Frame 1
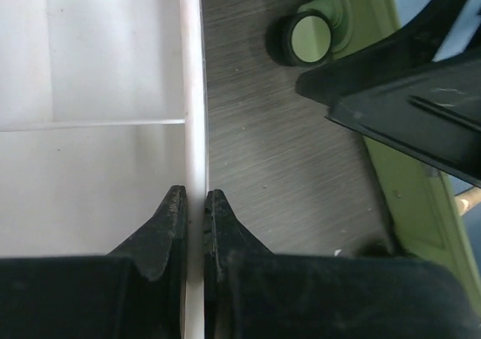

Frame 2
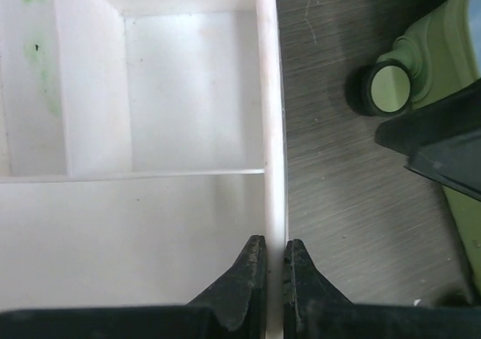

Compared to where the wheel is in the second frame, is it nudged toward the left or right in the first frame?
left
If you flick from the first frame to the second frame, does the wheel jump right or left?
right
